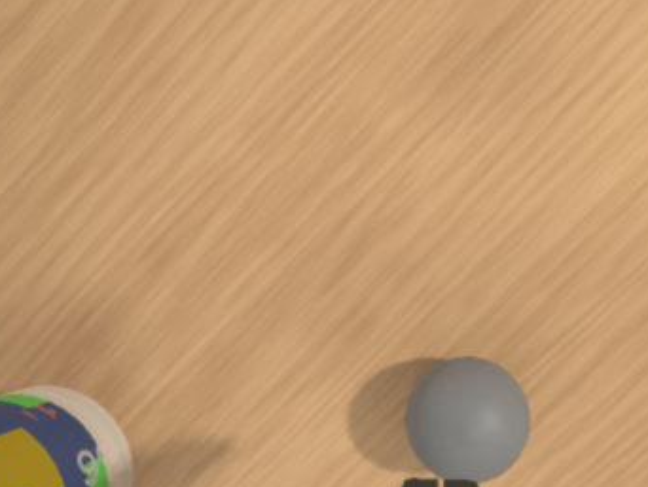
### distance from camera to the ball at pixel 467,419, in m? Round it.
0.16 metres

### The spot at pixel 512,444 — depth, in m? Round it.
0.16 metres

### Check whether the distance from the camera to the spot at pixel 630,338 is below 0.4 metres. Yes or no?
Yes

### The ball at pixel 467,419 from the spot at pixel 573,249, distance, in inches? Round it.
3 inches

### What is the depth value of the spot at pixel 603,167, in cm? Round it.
19 centimetres

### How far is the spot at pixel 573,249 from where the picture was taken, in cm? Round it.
19 centimetres

